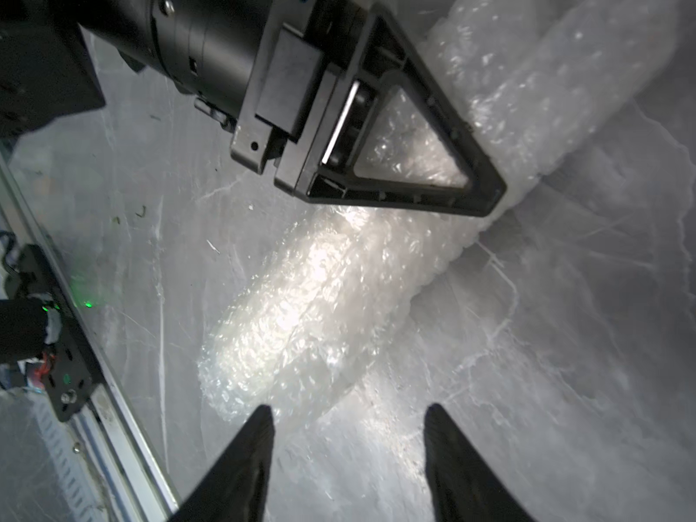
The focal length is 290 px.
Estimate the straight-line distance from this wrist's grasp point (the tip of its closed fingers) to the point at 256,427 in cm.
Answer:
2.7

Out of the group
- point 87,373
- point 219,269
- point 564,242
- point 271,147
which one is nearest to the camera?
point 271,147

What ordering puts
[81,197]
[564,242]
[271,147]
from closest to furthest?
1. [271,147]
2. [564,242]
3. [81,197]

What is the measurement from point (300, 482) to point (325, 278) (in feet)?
0.572

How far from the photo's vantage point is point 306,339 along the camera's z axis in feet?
0.485

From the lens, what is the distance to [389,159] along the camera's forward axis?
123 mm

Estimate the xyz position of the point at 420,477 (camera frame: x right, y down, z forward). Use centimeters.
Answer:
(4.7, 13.2, 19.6)

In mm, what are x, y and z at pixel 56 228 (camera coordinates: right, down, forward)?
(-373, -39, 359)

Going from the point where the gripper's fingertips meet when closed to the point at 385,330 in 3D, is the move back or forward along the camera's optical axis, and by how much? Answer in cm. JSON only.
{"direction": "forward", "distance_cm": 5.3}

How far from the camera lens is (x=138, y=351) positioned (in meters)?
0.294

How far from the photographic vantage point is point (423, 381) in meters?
0.199

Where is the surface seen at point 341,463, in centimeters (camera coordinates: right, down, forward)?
(-0.5, 13.7, 21.5)

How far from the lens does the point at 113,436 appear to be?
0.978ft

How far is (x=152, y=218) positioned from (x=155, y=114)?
102 millimetres

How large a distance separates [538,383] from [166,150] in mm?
362

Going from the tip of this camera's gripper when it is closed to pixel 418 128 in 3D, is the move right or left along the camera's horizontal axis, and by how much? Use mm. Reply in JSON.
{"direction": "right", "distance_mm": 31}

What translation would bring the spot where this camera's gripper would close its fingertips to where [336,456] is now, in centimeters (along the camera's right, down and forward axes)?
(-0.6, 8.5, 12.0)

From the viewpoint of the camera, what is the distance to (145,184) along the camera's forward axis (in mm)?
300

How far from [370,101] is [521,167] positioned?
0.065 m

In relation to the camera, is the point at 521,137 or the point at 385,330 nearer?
the point at 521,137

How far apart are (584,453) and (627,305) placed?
80 mm

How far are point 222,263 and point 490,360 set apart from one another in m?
0.222

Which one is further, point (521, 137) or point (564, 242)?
point (564, 242)

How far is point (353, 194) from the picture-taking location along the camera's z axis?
0.383 feet

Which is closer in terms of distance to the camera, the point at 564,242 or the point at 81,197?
the point at 564,242

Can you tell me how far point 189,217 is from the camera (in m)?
0.276

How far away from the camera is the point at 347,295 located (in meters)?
0.140
